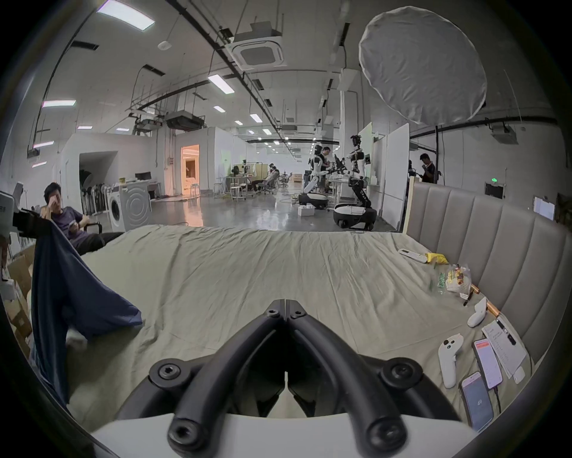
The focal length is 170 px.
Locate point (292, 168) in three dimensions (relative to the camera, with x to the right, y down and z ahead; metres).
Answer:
(0.282, -2.647, 7.012)

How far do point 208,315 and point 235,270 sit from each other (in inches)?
8.85

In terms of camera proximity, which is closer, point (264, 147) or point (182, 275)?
point (182, 275)

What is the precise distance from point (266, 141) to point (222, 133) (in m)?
2.005

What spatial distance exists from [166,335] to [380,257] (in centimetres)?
80.5

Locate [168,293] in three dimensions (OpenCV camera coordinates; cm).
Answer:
(-35.7, 19.5, 41.1)

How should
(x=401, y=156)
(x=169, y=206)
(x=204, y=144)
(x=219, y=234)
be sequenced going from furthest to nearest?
(x=204, y=144) > (x=169, y=206) > (x=401, y=156) > (x=219, y=234)

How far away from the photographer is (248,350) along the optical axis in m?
0.059

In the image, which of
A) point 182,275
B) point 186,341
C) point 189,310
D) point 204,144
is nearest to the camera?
point 186,341

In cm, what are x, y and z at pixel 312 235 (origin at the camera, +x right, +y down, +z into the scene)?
(14.8, 3.2, 94.0)

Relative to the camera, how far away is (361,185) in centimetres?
247.5

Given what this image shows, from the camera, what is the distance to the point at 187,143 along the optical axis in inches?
238.86

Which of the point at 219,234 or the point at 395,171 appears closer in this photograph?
the point at 219,234

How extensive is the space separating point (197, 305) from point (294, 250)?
1.527 feet

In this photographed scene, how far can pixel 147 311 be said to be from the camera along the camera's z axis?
1.055 feet

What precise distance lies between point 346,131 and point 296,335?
21.082 feet

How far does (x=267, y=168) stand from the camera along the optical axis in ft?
22.065

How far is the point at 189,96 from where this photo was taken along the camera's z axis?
4.814 m

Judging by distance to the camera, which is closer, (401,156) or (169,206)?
(401,156)

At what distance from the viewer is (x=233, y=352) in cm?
5.5

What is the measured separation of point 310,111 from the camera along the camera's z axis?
21.316 ft

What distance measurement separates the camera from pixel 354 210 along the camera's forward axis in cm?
251.6

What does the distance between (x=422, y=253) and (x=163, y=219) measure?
440.2 cm
